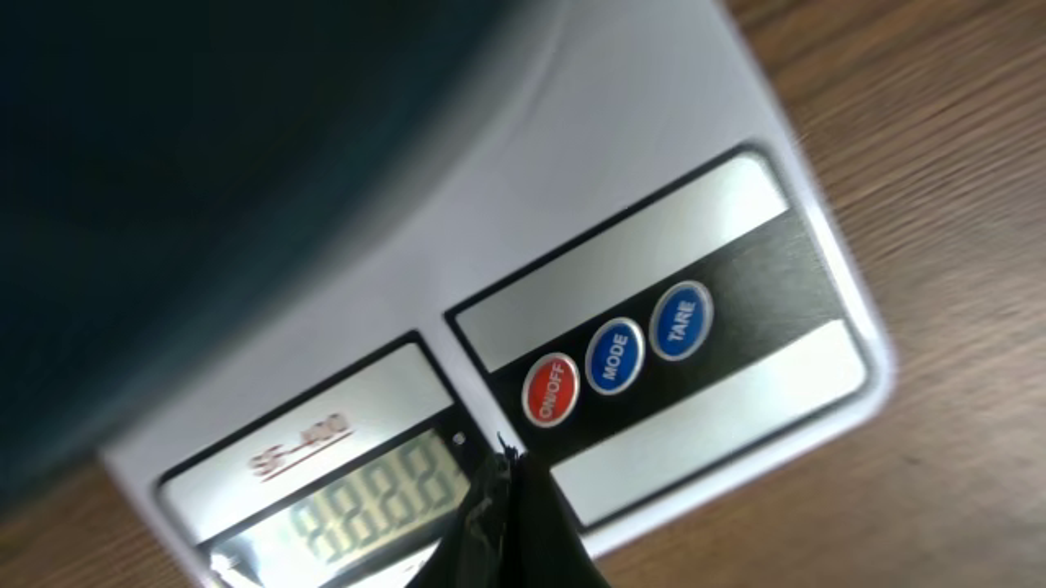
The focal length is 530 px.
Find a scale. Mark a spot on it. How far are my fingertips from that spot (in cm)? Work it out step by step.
Where the fingertips would meet: pixel (518, 482), depth ≈ 9.5 cm
Scale: pixel (590, 299), depth ≈ 10.3 cm
Ahead = object depth - fingertip depth = 10.3 - 9.5 = 0.8 cm
Right of the fingertips ≈ 1.4 cm
Down from the fingertips ≈ -3.3 cm
Distance = sqrt(ahead^2 + right^2 + down^2) = sqrt(0.8^2 + 1.4^2 + (-3.3)^2) = 3.7 cm
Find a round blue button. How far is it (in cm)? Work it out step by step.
Position in the image: (615, 348)
Opposite edges: (614, 319), (614, 392)
Apparent size = 392 - 319 = 73 px
Real size ≈ 1.5 cm
Distance = focal length * real size / apparent size = 530 * 1.5 / 73 = 10.9 cm
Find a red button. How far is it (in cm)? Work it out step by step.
Position in the image: (549, 384)
Opposite edges: (549, 355), (549, 427)
Apparent size = 427 - 355 = 72 px
Real size ≈ 1.5 cm
Distance = focal length * real size / apparent size = 530 * 1.5 / 72 = 11.0 cm
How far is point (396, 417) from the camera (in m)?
0.108
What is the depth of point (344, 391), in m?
0.108
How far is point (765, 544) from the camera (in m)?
0.123
